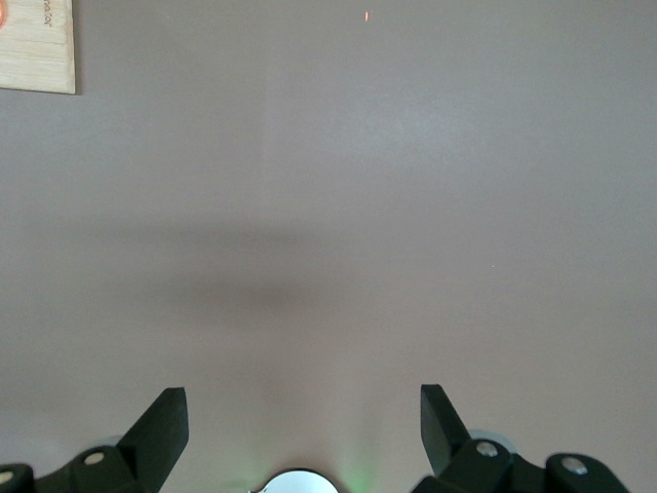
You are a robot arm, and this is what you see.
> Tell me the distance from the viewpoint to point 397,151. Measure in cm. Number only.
59
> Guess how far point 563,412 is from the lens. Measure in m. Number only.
0.67
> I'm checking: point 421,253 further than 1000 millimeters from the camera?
No.
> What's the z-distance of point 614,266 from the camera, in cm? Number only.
62
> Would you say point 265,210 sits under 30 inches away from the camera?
Yes.
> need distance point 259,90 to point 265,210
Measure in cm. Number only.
17
